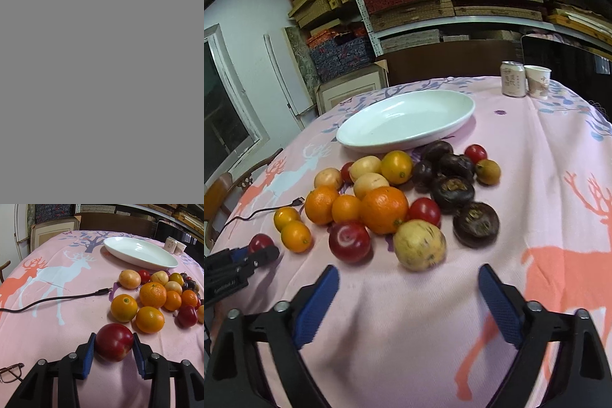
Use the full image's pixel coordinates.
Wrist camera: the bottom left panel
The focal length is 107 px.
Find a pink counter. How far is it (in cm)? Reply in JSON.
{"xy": [46, 334], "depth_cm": 11.9}
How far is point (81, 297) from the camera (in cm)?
16.9
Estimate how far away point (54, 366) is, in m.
0.067
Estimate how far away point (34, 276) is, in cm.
18.2
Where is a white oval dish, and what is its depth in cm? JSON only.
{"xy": [167, 262], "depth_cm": 31.6}
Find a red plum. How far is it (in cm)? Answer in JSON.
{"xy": [114, 344], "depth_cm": 9.3}
